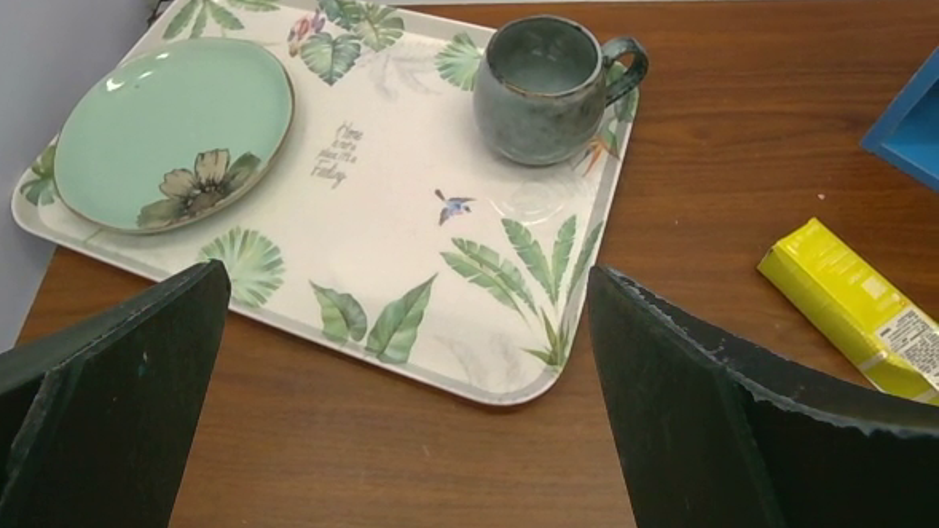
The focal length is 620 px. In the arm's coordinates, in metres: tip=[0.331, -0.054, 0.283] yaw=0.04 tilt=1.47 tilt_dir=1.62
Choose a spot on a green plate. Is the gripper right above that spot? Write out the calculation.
Green plate: at (171, 137)
Spot straight below the gripper: (458, 486)
Gap right in the picture ≈ -0.231 m
Gap up in the picture ≈ 0.259 m
Picture right, in the arm's axes = (cos(yaw), sin(yaw)) = (cos(0.04), sin(0.04)) = (0.999, 0.040)
Picture up, in the arm's axes = (-sin(yaw), cos(yaw)) = (-0.040, 0.999)
Move = gap right × picture right + gap up × picture up = -0.231 × (0.999, 0.040) + 0.259 × (-0.040, 0.999) = (-0.241, 0.250) m
Goal = tip + move = (0.331, -0.054) + (-0.241, 0.250) = (0.090, 0.196) m
Length of the move = √((-0.241)² + 0.250²) = 0.347 m
Lined up (within 0.02 m)? 0.347 ≥ 0.02, so no
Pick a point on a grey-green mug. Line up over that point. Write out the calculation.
Grey-green mug: at (526, 63)
Spot straight below the gripper: (458, 486)
Gap right in the picture ≈ 0.059 m
Gap up in the picture ≈ 0.270 m
Picture right, in the arm's axes = (cos(yaw), sin(yaw)) = (cos(0.04), sin(0.04)) = (0.999, 0.040)
Picture up, in the arm's axes = (-sin(yaw), cos(yaw)) = (-0.040, 0.999)
Move = gap right × picture right + gap up × picture up = 0.059 × (0.999, 0.040) + 0.270 × (-0.040, 0.999) = (0.048, 0.272) m
Goal = tip + move = (0.331, -0.054) + (0.048, 0.272) = (0.379, 0.218) m
Length of the move = √(0.048² + 0.272²) = 0.276 m
Already lined up (within 0.02 m)? 0.276 ≥ 0.02, so no
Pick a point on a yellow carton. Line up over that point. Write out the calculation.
Yellow carton: at (877, 326)
Spot straight below the gripper: (458, 486)
Gap right in the picture ≈ 0.255 m
Gap up in the picture ≈ 0.078 m
Picture right, in the arm's axes = (cos(yaw), sin(yaw)) = (cos(0.04), sin(0.04)) = (0.999, 0.040)
Picture up, in the arm's axes = (-sin(yaw), cos(yaw)) = (-0.040, 0.999)
Move = gap right × picture right + gap up × picture up = 0.255 × (0.999, 0.040) + 0.078 × (-0.040, 0.999) = (0.252, 0.088) m
Goal = tip + move = (0.331, -0.054) + (0.252, 0.088) = (0.583, 0.034) m
Length of the move = √(0.252² + 0.088²) = 0.267 m
Already lined up (within 0.02 m)? 0.267 ≥ 0.02, so no
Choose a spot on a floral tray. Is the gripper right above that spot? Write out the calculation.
Floral tray: at (426, 257)
Spot straight below the gripper: (458, 486)
Gap right in the picture ≈ -0.020 m
Gap up in the picture ≈ 0.148 m
Picture right, in the arm's axes = (cos(yaw), sin(yaw)) = (cos(0.04), sin(0.04)) = (0.999, 0.040)
Picture up, in the arm's axes = (-sin(yaw), cos(yaw)) = (-0.040, 0.999)
Move = gap right × picture right + gap up × picture up = -0.020 × (0.999, 0.040) + 0.148 × (-0.040, 0.999) = (-0.026, 0.147) m
Goal = tip + move = (0.331, -0.054) + (-0.026, 0.147) = (0.305, 0.093) m
Length of the move = √((-0.026)² + 0.147²) = 0.149 m
Lined up (within 0.02 m)? 0.149 ≥ 0.02, so no
